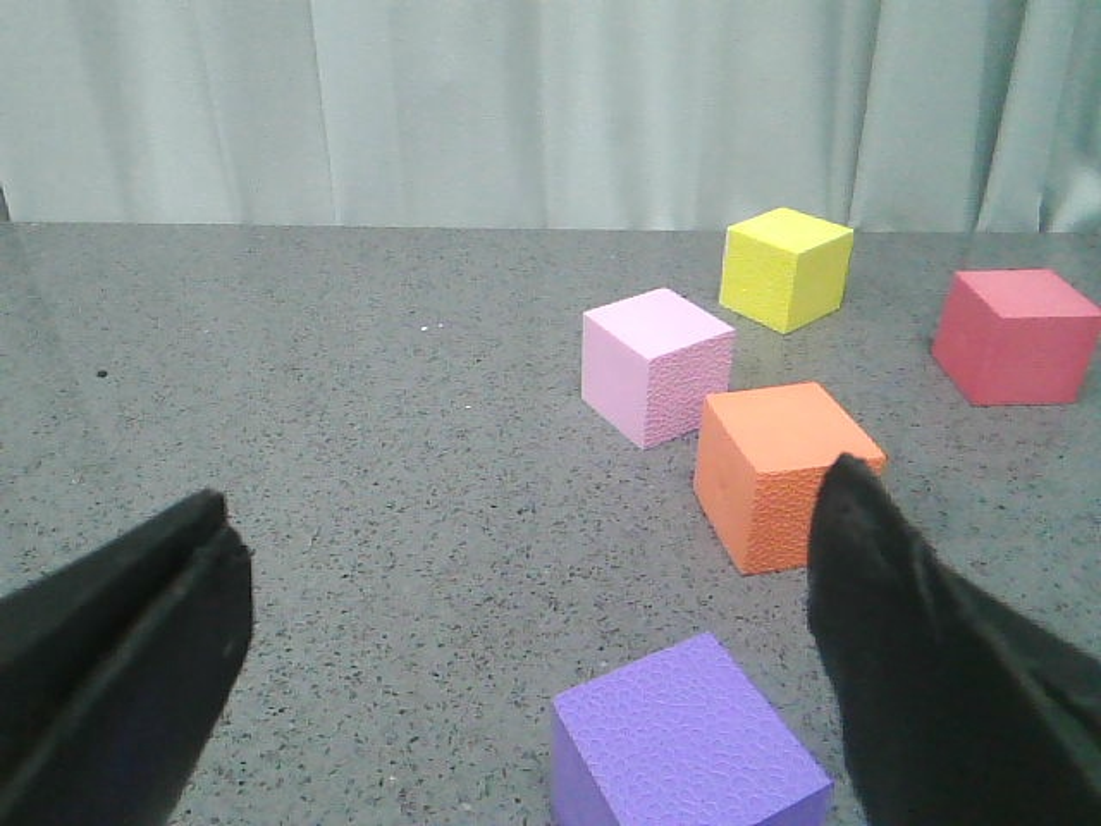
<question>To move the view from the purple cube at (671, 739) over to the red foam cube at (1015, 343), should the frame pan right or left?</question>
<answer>Right.</answer>
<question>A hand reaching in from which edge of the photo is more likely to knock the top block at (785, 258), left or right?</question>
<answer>Right.</answer>
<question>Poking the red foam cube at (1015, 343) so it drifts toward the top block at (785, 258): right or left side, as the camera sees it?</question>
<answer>Right.</answer>
